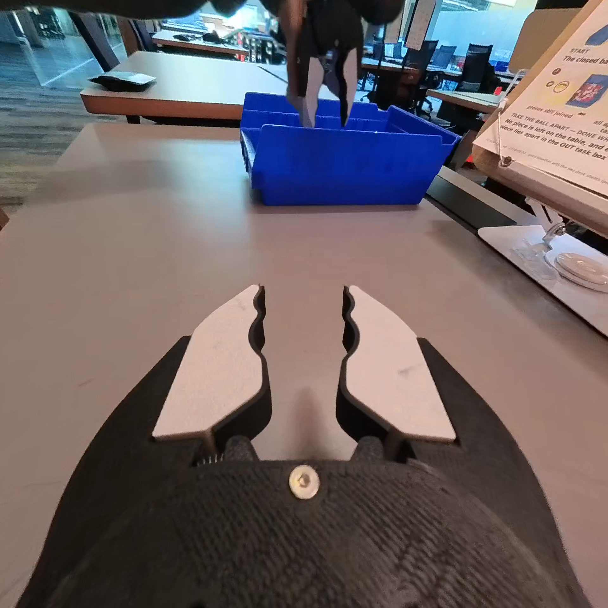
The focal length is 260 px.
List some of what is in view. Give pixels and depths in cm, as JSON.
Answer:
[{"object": "printed sheet", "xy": [559, 108], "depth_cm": 25.6}, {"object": "bare grey desk", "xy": [164, 246], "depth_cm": 28.2}]

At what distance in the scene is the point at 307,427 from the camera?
0.552 ft

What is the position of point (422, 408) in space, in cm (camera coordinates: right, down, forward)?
(3.2, 2.8, 6.8)

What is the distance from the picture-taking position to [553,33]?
123.3cm

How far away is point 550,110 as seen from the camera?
26.1 centimetres

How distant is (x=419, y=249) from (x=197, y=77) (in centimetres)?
101.3

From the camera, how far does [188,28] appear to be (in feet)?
10.78

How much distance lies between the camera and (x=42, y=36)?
3.75 meters

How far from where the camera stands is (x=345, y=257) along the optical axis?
30.6 centimetres

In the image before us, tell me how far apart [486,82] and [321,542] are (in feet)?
15.88

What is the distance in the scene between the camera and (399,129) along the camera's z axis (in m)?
0.47

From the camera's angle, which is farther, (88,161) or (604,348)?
(88,161)

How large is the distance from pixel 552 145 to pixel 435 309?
198 millimetres

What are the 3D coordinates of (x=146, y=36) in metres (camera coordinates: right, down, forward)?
(-1.361, -2.309, 2.200)

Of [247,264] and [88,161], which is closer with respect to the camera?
[247,264]

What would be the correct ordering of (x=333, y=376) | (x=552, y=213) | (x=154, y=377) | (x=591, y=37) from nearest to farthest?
(x=154, y=377), (x=333, y=376), (x=591, y=37), (x=552, y=213)

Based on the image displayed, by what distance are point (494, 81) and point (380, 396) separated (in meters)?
4.85

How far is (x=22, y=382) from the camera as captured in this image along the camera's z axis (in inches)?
6.62
